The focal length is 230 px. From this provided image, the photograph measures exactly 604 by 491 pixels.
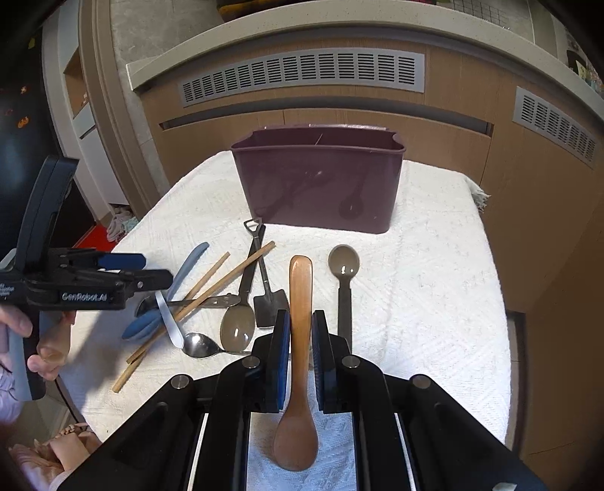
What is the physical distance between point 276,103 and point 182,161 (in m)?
0.39

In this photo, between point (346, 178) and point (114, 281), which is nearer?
point (114, 281)

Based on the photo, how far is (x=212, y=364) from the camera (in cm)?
17.5

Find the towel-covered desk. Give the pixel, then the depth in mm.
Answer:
[433,283], 207 mm

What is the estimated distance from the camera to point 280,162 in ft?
0.75

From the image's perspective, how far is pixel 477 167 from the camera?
350mm

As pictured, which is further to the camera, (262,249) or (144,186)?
(144,186)

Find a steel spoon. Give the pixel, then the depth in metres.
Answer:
[198,346], 0.188 metres

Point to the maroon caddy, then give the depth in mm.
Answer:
(321, 188), 240 mm

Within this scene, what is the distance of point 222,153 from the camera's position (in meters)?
0.52

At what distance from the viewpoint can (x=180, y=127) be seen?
0.55 meters

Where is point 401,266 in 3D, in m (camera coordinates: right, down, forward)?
(0.106, 0.010, 0.228)

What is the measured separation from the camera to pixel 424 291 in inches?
7.98

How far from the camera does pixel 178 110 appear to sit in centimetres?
50.3

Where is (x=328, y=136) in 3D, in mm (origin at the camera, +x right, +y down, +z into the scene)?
(35, -151, 264)

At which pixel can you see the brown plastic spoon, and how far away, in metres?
(343,264), 0.237 metres

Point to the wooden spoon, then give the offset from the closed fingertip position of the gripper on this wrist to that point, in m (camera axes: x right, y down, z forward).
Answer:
[298, 377], offset (-0.002, 0.026, -0.021)

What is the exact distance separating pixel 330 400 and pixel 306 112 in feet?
1.64

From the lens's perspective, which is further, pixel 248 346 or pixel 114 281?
pixel 248 346

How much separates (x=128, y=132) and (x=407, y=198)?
31.05 inches

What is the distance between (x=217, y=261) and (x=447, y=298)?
253 millimetres

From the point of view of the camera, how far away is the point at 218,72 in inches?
15.56
